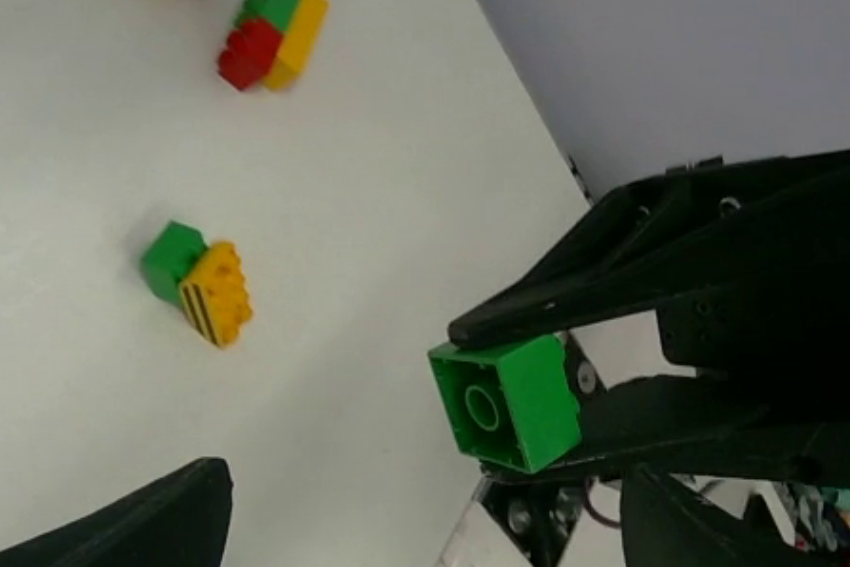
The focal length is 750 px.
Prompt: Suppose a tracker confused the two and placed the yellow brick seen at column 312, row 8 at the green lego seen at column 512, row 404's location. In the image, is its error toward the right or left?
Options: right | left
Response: right

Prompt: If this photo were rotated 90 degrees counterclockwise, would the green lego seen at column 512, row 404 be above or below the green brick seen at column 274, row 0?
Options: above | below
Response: above

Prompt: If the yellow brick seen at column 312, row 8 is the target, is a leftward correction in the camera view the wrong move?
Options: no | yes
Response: no

